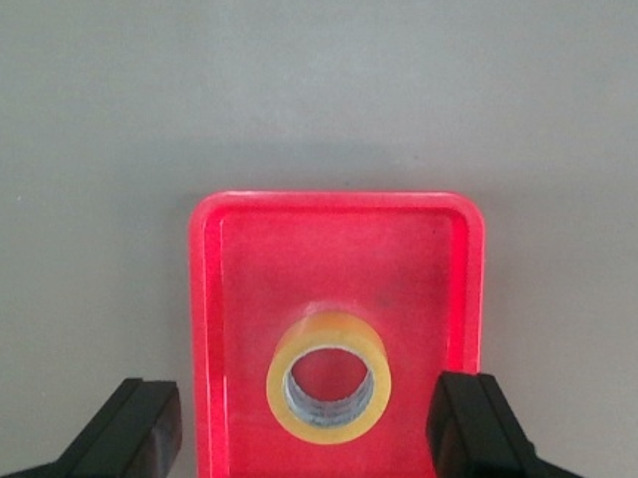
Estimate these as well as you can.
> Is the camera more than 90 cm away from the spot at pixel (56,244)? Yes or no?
no
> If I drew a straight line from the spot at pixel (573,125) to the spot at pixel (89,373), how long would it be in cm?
52
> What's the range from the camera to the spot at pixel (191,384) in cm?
58
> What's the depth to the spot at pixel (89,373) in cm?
58
